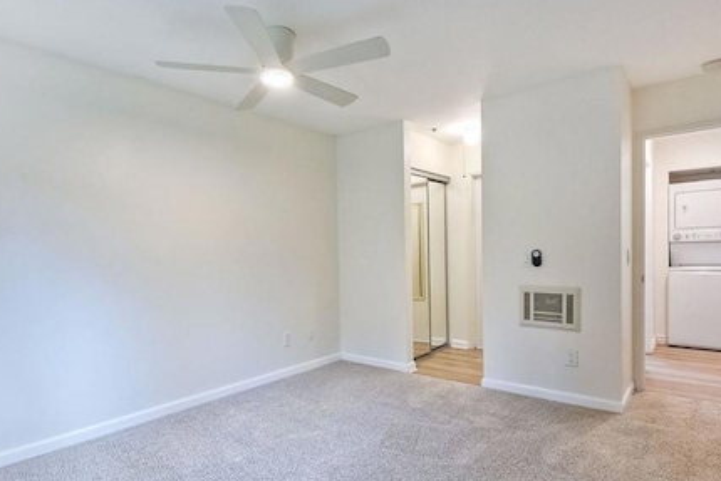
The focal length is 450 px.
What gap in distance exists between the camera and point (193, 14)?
2359mm

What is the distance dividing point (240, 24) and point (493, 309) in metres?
2.97

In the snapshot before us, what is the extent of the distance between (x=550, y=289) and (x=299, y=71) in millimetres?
2520

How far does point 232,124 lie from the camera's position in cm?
382

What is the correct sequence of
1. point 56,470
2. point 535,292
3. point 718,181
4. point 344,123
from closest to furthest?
point 56,470, point 535,292, point 344,123, point 718,181

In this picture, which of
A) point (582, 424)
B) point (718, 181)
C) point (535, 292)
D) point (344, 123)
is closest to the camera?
point (582, 424)

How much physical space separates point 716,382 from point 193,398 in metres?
4.40

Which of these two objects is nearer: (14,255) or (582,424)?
(14,255)

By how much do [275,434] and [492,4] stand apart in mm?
2827

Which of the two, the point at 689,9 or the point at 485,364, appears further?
the point at 485,364

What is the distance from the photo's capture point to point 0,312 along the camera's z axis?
2403 mm

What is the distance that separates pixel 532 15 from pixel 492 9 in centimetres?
26

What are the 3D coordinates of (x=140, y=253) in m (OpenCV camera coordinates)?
(-1.61, 0.10, 3.12)

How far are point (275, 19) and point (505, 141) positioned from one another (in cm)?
218

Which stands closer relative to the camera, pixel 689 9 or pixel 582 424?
pixel 689 9

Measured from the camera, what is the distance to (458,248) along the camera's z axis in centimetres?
545

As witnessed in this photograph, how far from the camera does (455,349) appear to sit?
5388 mm

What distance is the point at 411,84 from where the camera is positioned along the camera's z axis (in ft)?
11.5

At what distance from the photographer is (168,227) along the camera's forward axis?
3305mm

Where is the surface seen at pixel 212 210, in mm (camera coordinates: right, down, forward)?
(-1247, -245, 3630)

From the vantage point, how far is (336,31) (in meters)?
2.60

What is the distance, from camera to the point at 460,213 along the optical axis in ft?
17.8

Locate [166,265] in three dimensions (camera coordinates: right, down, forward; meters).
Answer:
(-1.49, 0.20, 3.29)
